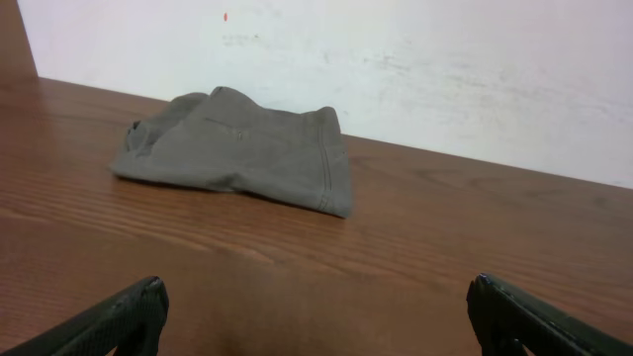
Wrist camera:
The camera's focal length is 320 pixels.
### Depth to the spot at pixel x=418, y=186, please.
19.4 inches.

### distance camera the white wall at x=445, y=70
20.9 inches.

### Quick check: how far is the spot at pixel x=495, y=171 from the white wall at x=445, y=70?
8.3 inches.

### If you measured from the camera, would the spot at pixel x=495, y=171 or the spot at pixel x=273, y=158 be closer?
The spot at pixel x=273, y=158.

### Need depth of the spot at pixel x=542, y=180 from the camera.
23.5 inches.

